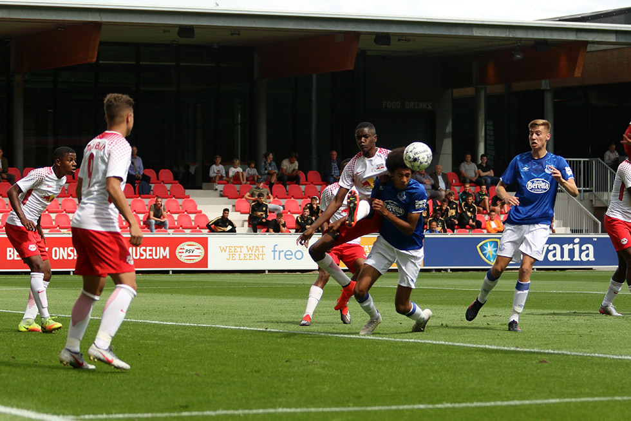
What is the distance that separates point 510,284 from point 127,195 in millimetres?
13411

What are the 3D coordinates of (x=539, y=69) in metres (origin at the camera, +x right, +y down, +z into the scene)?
(8.46, -5.33, 34.59)

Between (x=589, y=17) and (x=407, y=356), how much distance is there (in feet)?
122

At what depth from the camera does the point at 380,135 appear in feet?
125

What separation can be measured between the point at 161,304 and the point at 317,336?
5321 mm

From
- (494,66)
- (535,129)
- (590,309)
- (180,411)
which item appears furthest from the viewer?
(494,66)

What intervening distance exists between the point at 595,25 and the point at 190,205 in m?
15.4

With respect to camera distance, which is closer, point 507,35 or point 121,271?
point 121,271

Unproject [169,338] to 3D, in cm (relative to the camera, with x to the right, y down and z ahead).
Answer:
(-144, 126, 905)

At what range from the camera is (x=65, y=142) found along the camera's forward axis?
3366 cm

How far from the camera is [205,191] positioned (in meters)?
31.9

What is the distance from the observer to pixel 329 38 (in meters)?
30.8

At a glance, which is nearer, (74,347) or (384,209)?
(74,347)

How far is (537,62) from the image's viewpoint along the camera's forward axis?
1364 inches

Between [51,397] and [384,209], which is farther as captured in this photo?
[384,209]

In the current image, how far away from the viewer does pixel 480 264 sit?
2664 cm

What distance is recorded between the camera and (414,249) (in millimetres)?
8789

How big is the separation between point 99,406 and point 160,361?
1907 mm

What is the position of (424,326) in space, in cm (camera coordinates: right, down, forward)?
(112, 119, 939)

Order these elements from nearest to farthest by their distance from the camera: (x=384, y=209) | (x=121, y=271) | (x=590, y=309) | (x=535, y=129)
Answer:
1. (x=121, y=271)
2. (x=384, y=209)
3. (x=535, y=129)
4. (x=590, y=309)

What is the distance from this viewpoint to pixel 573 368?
695 centimetres

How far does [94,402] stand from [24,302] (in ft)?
30.5

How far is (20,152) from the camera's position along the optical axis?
32.3m
